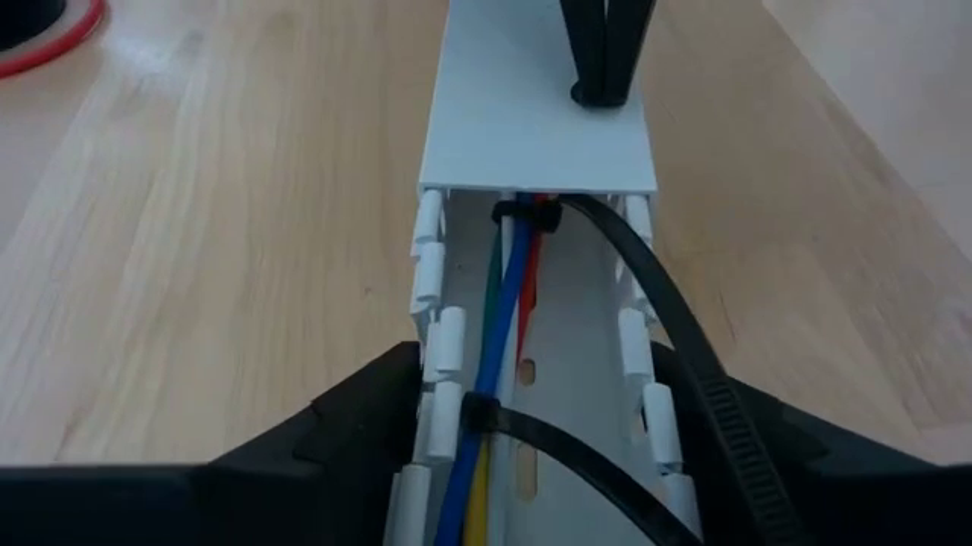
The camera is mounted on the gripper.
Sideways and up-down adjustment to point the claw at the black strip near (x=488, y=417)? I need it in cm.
left: 1.0 cm, down: 0.5 cm

